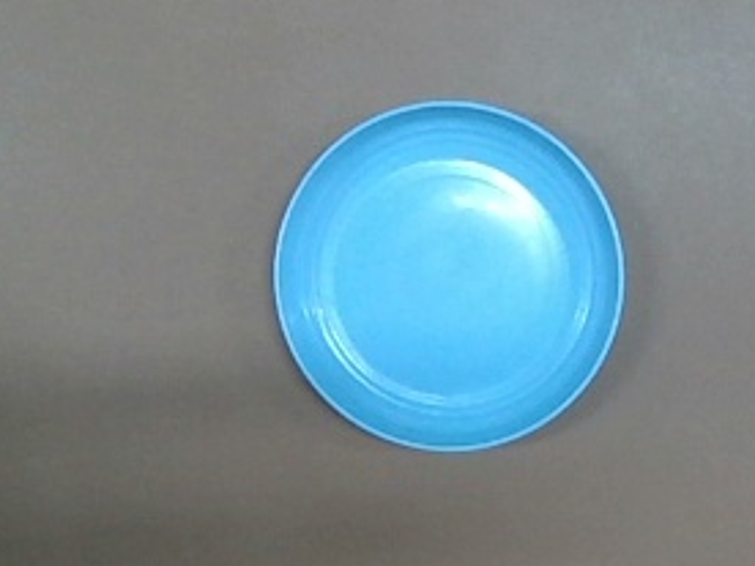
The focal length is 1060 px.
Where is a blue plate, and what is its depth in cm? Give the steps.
Location: (447, 272)
Endpoints: (272, 277), (625, 277)
Apparent size = 625 - 272 = 353 px
Physical size ≈ 19.9 cm
Distance from the camera = focal length * physical size / apparent size = 1060 * 19.9 / 353 = 59.8 cm
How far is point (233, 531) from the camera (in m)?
0.651
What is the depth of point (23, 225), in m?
0.620
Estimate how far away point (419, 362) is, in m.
0.624
